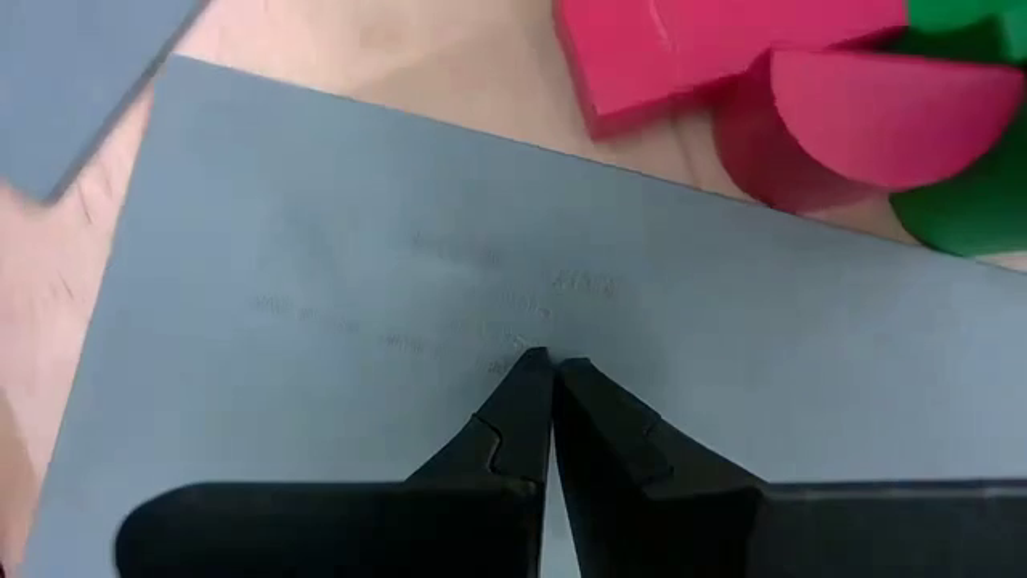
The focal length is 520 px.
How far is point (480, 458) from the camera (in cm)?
6.3
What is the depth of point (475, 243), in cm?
11.1
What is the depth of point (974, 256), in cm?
10.5
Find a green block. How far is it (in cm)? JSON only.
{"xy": [965, 214], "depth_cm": 9.5}
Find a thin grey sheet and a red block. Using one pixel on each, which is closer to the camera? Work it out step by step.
Thin grey sheet: at (361, 246), depth ≈ 11.6 cm
Red block: at (846, 127), depth ≈ 8.7 cm
Depths: 8.7 < 11.6
Closer to the camera: red block
